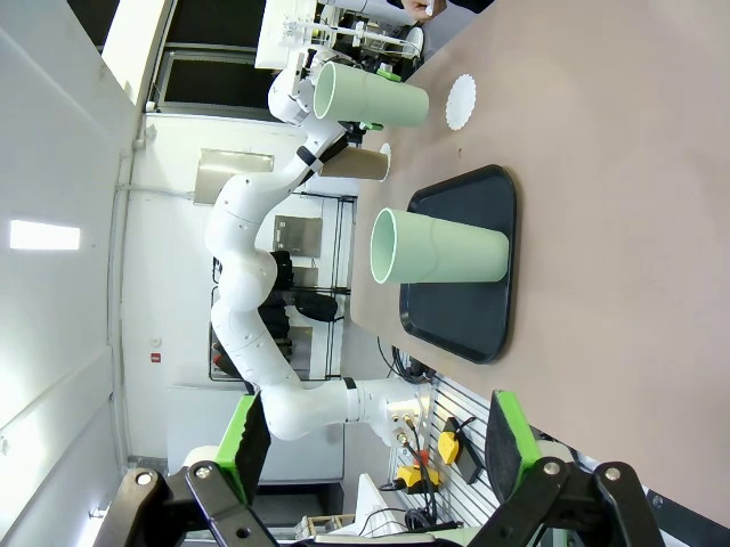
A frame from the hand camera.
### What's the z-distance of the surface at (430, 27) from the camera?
approx. 2.661 m

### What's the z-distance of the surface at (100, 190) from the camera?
approx. 3.033 m

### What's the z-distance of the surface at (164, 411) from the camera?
approx. 3.928 m

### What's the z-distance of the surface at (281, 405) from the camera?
approx. 0.913 m

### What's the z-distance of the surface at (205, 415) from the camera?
approx. 3.889 m

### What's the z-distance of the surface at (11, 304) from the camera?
approx. 1.741 m

